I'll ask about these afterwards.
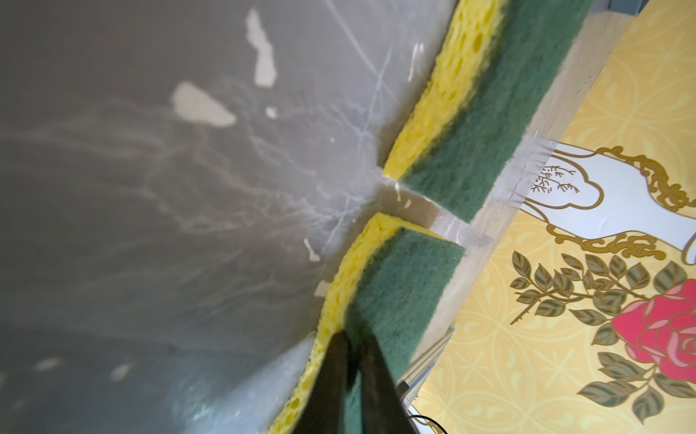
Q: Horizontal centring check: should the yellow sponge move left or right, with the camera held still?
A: Left
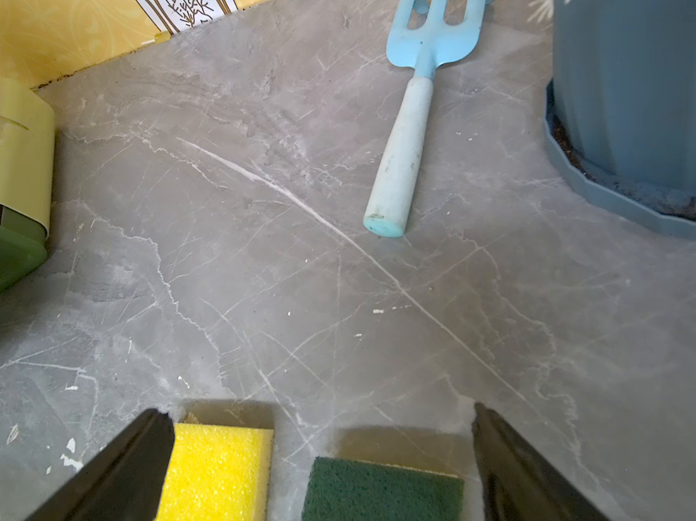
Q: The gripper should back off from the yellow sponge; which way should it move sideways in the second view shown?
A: Right
